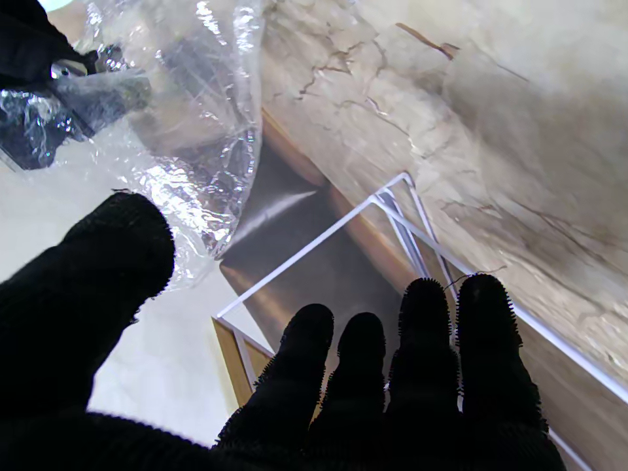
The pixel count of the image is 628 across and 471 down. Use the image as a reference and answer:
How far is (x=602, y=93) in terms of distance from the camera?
0.293 ft

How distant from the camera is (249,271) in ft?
1.809

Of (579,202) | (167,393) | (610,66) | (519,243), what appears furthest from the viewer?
(167,393)

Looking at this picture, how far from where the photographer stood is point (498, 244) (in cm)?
19.5

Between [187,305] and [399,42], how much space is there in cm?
49.8

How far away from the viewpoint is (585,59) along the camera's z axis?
8.8cm

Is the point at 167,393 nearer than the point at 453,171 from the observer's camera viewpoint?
No

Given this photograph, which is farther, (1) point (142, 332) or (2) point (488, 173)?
(1) point (142, 332)

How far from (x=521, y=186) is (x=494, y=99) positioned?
39 mm

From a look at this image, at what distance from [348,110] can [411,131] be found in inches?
3.47

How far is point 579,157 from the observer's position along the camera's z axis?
0.108 metres

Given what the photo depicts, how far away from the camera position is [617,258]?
12.2 centimetres

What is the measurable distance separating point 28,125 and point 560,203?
244 millimetres

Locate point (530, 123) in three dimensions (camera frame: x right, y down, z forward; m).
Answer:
(0.074, -0.038, 0.117)

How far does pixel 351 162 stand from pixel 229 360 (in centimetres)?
23.4

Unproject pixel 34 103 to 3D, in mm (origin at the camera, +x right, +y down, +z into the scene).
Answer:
(-133, -63, 183)

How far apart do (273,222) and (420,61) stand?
0.441 metres

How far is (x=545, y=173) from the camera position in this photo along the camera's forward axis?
0.125m

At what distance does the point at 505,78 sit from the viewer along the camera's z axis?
115 millimetres

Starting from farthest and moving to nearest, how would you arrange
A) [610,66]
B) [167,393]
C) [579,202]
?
[167,393] > [579,202] > [610,66]

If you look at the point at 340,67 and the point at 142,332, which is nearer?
the point at 340,67

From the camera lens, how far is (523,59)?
10.5 centimetres

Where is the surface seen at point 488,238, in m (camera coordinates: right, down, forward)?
(0.103, 0.002, 0.203)
